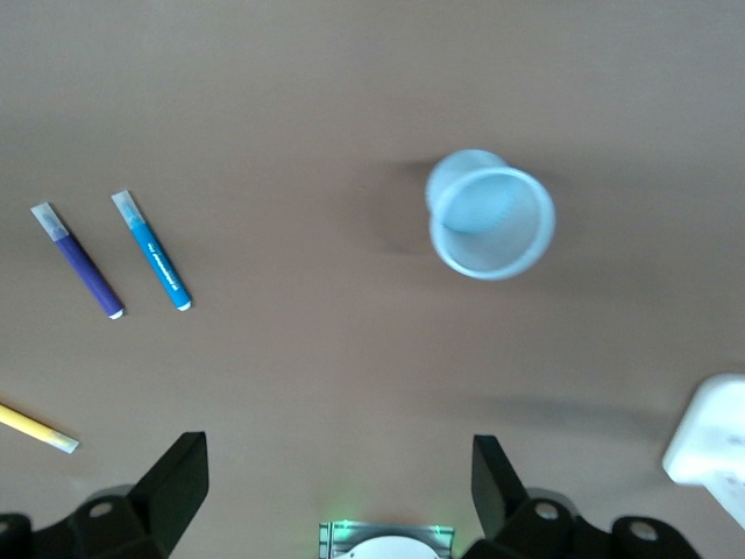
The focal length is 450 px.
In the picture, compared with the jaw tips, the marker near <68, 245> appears higher.
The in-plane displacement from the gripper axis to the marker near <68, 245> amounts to 0.293 m to the left and 0.063 m up.
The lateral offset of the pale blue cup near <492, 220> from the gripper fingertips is 0.128 m to the right.
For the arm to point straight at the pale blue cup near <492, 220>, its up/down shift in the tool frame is 0.086 m up.
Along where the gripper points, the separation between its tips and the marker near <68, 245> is 0.293 m.
